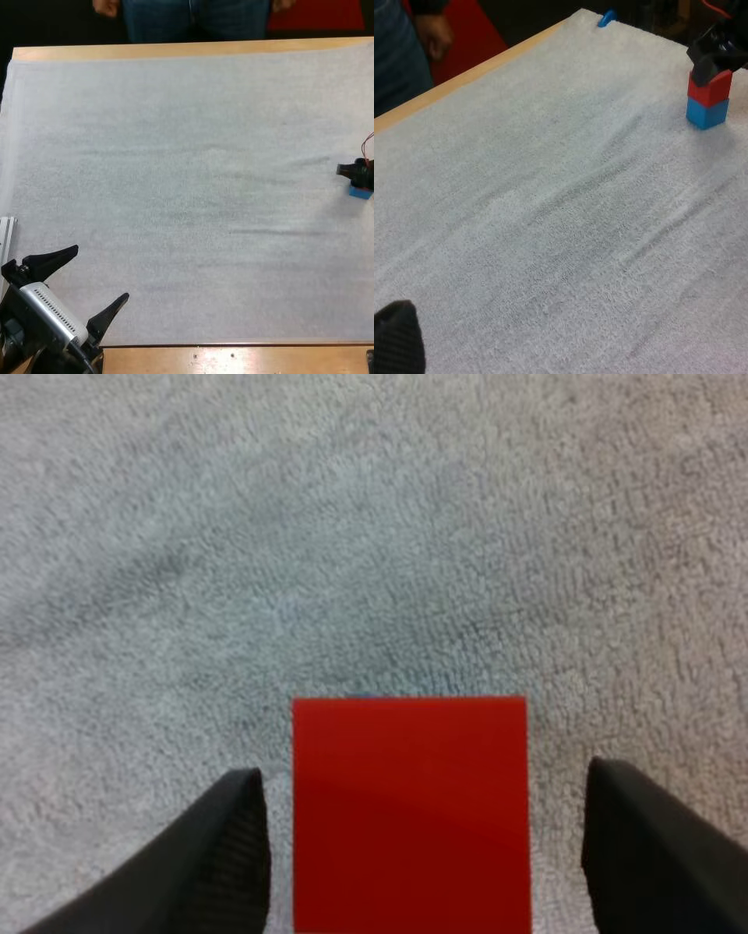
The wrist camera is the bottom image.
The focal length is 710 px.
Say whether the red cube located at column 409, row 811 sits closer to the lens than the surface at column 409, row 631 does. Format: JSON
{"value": true}

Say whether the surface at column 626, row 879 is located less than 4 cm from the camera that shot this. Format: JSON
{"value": false}

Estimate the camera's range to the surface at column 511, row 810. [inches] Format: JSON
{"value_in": 4.6}

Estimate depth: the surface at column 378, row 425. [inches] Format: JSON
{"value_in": 8.0}

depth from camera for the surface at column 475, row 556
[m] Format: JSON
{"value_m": 0.198}

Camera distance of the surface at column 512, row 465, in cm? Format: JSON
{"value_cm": 19.9}

